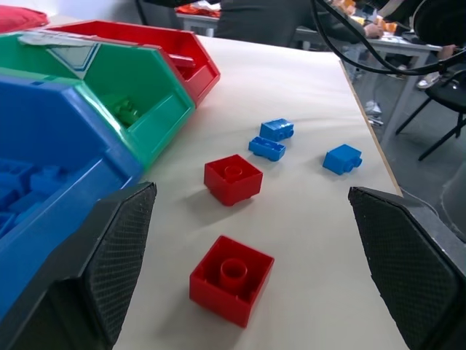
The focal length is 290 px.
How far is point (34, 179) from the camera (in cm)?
17.1
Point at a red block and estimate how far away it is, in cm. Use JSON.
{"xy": [228, 281], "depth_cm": 13.7}
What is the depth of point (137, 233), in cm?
8.4
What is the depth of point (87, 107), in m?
0.164
